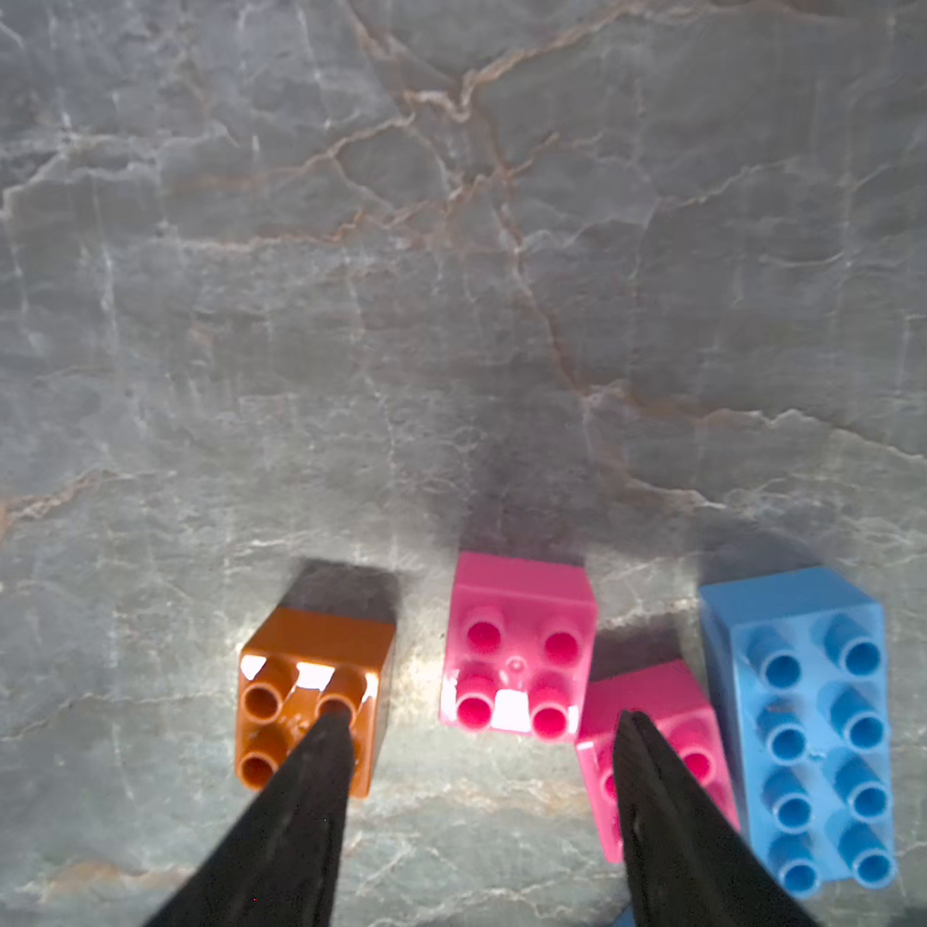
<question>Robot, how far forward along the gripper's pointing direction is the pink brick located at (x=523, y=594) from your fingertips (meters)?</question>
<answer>Around 0.023 meters to go.</answer>
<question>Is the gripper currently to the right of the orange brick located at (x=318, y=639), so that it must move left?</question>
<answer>yes</answer>
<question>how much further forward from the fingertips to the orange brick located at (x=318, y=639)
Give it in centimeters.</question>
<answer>2.7 centimeters along the approach axis.</answer>
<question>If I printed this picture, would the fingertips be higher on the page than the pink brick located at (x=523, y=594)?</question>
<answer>No.</answer>
